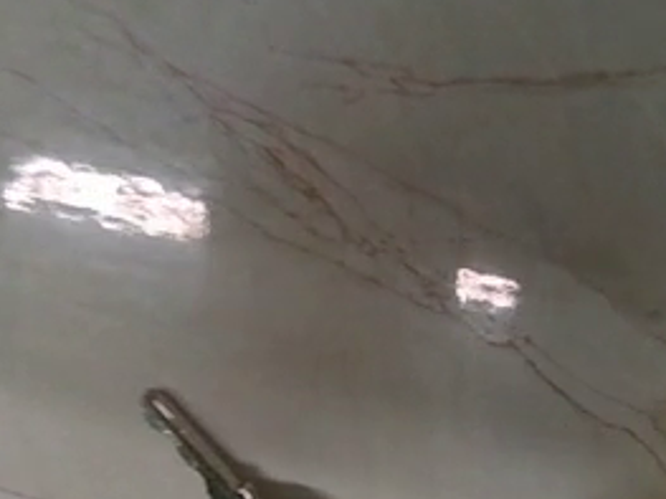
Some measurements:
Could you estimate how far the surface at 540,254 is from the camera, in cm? Roughly 9 cm.
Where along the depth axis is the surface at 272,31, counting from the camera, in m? Roughly 0.09 m.
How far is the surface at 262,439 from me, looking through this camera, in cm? Roughly 11 cm.
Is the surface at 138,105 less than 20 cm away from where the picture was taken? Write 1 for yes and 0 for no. 1
